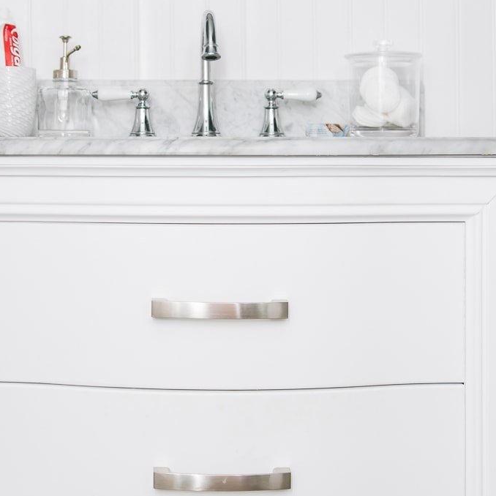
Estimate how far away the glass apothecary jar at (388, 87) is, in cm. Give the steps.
Edge pixels: (383, 42), (383, 131)
Actual span: about 14.1 cm
Apparent span = 131 - 42 = 89 px
Focal length: about 790 px
Depth = focal length * actual span / apparent span = 790 * 14.1 / 89 = 125.2 cm
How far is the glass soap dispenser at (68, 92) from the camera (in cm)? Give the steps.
Edge pixels: (65, 35), (65, 136)
Actual span: about 17.4 cm
Apparent span = 136 - 35 = 101 px
Depth = focal length * actual span / apparent span = 790 * 17.4 / 101 = 136.1 cm
